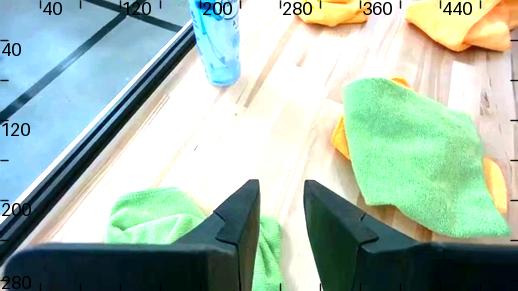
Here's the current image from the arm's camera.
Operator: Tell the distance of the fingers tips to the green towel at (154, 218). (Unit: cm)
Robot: Approximately 22.4 cm.
